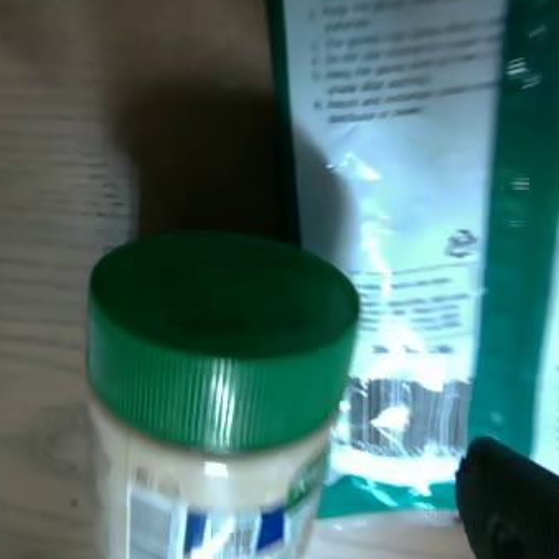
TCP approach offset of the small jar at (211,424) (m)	0.014
